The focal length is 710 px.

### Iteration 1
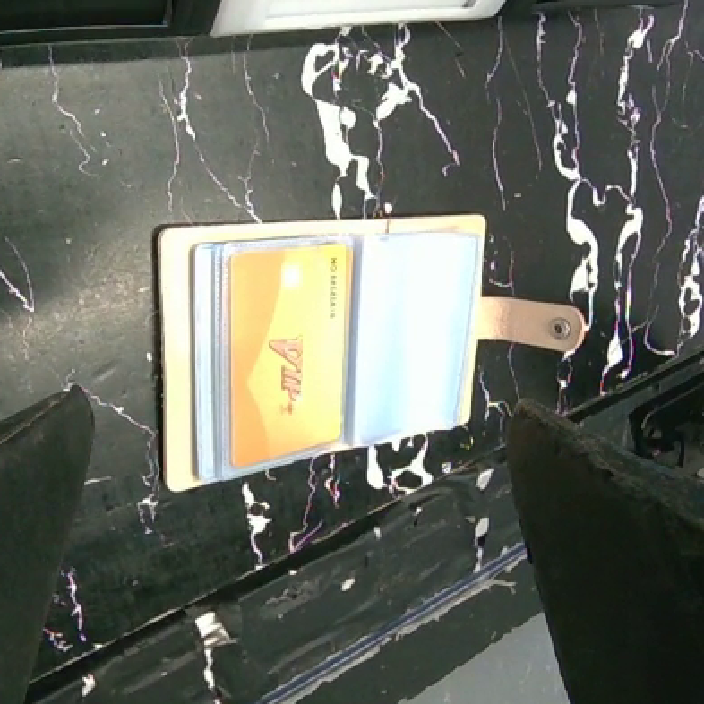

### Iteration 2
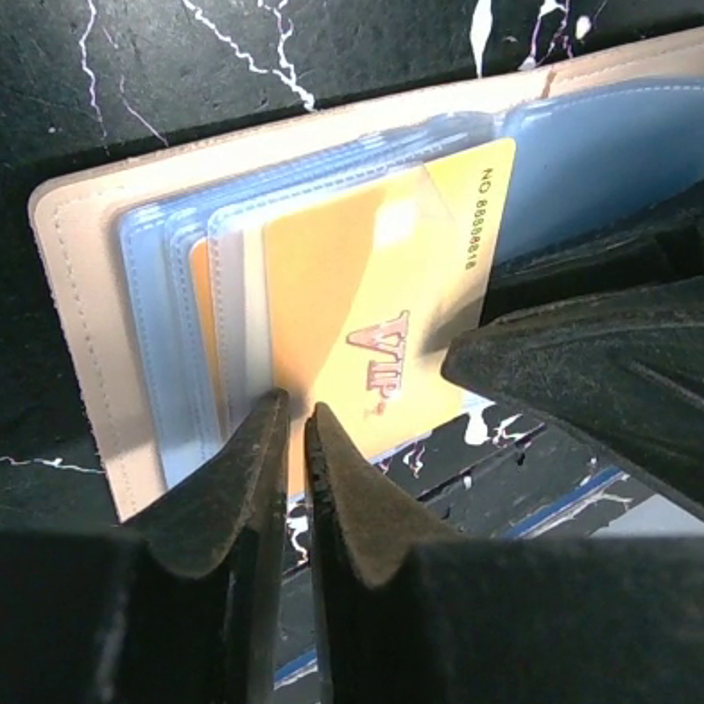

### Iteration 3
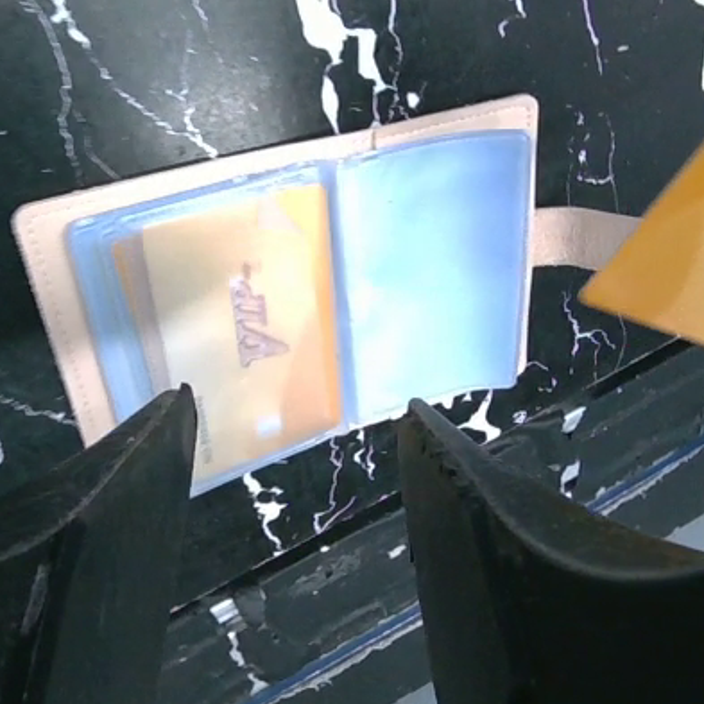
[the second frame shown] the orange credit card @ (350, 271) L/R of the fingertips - Right
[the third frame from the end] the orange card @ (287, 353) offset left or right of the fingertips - 0.6 centimetres left
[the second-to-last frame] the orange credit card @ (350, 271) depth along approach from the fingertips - 1.3 centimetres
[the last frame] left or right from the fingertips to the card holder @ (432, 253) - Right
